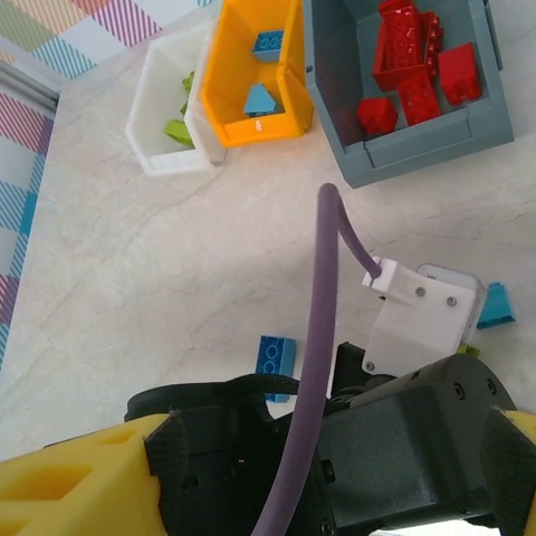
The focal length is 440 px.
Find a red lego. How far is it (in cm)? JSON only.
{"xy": [460, 84], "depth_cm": 40.6}
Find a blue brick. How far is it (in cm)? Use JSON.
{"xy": [498, 313], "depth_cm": 33.9}
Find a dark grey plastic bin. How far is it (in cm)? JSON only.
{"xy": [342, 28], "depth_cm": 47.8}
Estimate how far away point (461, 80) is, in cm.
40.3
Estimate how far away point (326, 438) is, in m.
0.163
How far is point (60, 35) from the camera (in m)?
0.758
